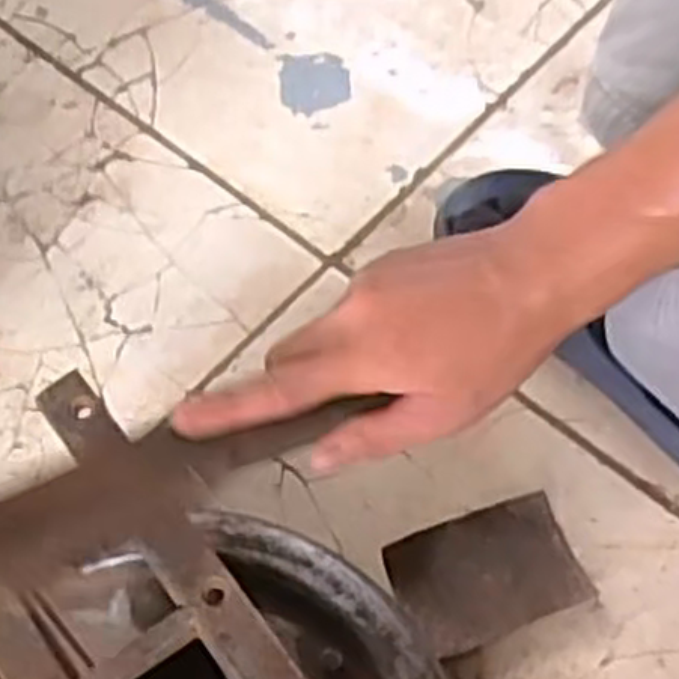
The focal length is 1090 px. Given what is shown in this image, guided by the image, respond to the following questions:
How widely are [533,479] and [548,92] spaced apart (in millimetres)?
286

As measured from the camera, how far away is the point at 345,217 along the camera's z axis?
2.444ft

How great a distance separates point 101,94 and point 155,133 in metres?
0.056

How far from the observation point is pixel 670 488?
64.7cm

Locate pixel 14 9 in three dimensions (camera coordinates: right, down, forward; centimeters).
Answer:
(-24.1, -24.0, 82.8)

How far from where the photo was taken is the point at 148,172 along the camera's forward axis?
75.9 cm

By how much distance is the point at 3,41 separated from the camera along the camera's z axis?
0.817m

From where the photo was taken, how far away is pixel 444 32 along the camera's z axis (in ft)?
2.693

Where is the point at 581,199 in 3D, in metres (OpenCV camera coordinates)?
(0.090, -0.051, 0.436)

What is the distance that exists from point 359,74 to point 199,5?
0.136m

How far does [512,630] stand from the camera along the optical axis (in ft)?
1.946

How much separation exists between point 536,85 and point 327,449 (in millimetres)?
424

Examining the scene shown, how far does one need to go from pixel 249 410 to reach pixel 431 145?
0.386m

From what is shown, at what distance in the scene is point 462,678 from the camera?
589mm

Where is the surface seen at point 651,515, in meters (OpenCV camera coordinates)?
(0.177, 0.102, 0.637)

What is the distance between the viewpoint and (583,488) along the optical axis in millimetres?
647

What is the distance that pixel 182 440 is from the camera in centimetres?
43.1
